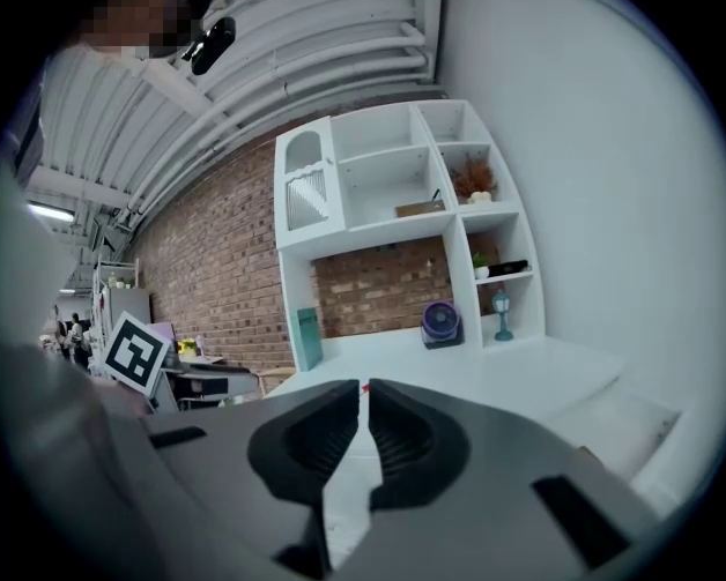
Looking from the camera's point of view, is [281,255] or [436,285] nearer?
[281,255]

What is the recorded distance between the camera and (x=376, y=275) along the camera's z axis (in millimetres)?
906

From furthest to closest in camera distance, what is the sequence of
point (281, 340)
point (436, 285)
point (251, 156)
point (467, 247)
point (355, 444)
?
point (251, 156)
point (281, 340)
point (436, 285)
point (467, 247)
point (355, 444)

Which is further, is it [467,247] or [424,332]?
[424,332]

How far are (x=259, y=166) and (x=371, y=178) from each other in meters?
0.969

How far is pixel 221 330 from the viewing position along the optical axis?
1.063 m

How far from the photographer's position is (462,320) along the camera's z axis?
67.1cm

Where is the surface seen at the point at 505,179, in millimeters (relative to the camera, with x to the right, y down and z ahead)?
(584, -455, 520)

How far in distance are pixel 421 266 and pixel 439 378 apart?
22.80 inches

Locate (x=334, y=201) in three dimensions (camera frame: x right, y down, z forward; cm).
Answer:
(-10.6, -33.5, 60.8)

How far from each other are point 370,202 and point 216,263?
119.4 cm

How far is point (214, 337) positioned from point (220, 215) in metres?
0.963

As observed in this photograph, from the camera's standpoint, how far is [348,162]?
2.056 feet

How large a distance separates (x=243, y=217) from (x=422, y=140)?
47.81 inches

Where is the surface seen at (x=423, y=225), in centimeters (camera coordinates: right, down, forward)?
(24.0, -25.7, 64.5)

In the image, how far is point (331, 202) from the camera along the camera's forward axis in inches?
24.03

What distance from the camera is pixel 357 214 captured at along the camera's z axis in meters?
0.850

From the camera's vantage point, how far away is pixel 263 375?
2.852 feet

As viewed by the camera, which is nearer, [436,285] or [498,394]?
[498,394]

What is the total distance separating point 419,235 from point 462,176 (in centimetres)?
33.0

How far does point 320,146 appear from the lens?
63.6 cm

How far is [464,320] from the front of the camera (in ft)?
2.157

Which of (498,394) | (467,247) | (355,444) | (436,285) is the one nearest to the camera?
(355,444)
